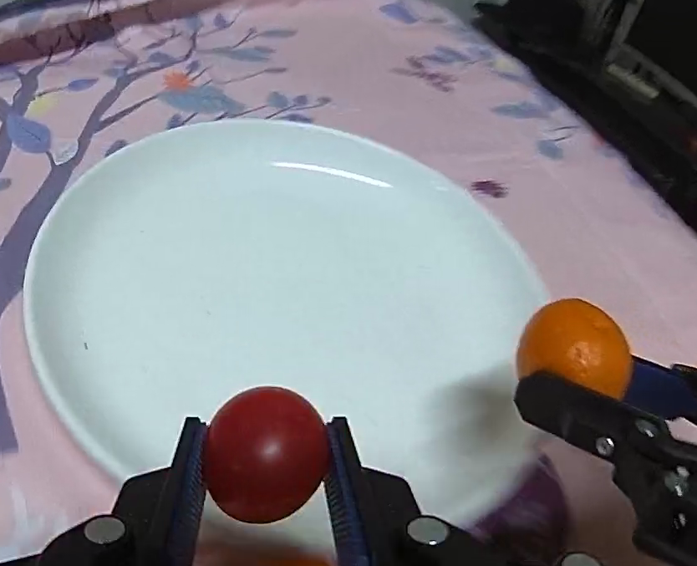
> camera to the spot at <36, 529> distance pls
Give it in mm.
roughly 150 mm
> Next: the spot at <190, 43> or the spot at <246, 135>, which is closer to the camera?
the spot at <246, 135>
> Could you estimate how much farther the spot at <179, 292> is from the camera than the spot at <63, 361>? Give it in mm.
roughly 62 mm
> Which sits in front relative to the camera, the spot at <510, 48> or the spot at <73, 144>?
the spot at <73, 144>
